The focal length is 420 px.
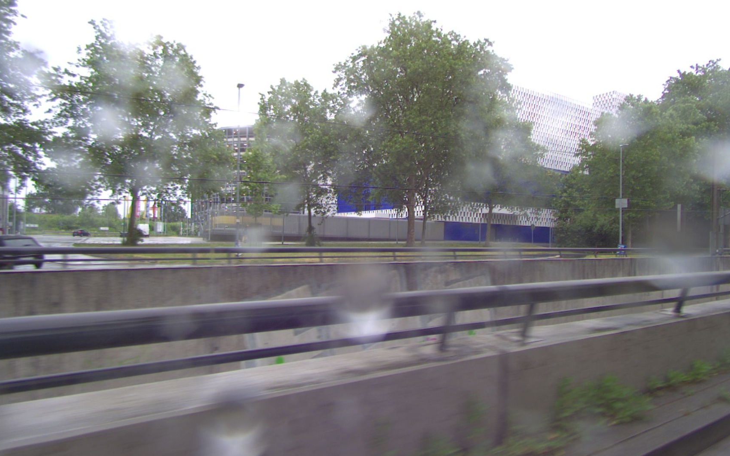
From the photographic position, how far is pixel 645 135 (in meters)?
45.5

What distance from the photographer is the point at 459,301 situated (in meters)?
13.5

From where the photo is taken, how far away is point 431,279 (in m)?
12.8

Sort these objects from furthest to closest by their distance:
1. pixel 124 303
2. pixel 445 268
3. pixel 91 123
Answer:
pixel 91 123, pixel 445 268, pixel 124 303

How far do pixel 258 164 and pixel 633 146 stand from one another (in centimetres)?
3721

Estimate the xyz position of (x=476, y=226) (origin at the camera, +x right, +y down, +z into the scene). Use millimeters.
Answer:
(18346, -197, 70362)

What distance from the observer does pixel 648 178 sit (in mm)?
44038

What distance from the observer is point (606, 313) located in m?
18.1

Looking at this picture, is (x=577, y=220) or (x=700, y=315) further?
(x=577, y=220)

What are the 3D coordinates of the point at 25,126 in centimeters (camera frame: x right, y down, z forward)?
(-2643, -762, 3195)

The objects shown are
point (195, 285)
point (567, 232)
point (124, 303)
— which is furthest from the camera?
point (567, 232)

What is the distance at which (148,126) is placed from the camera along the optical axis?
3344cm

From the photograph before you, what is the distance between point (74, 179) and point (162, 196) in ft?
22.8

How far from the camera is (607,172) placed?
43551mm

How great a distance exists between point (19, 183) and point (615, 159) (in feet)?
179

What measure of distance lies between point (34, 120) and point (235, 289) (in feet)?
111

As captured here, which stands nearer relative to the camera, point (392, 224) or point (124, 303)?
point (124, 303)

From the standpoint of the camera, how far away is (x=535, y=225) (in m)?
79.0

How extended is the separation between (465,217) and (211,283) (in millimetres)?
62792

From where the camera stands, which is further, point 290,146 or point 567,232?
point 567,232

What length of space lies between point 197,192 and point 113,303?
3208 cm

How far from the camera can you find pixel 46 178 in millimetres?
28096

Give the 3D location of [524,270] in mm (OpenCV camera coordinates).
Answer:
(5629, 1473, 15164)
